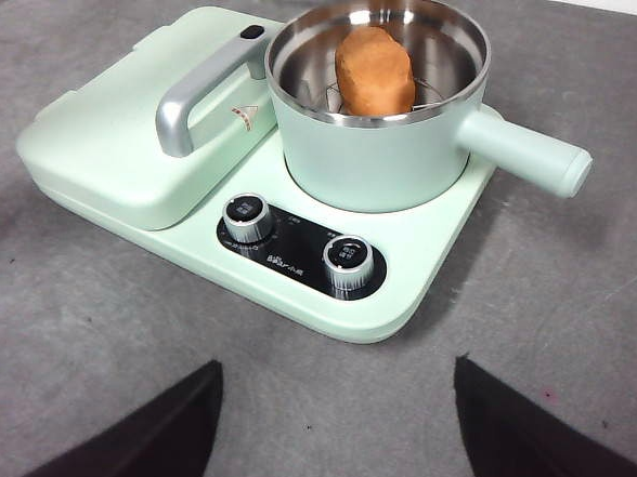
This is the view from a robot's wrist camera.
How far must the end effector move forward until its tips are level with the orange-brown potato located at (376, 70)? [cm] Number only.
25.8
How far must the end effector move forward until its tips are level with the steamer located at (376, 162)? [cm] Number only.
22.5
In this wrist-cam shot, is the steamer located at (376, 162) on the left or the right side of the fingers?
right
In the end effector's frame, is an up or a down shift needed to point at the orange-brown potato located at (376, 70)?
up
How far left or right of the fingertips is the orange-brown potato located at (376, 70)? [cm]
right: 2.8
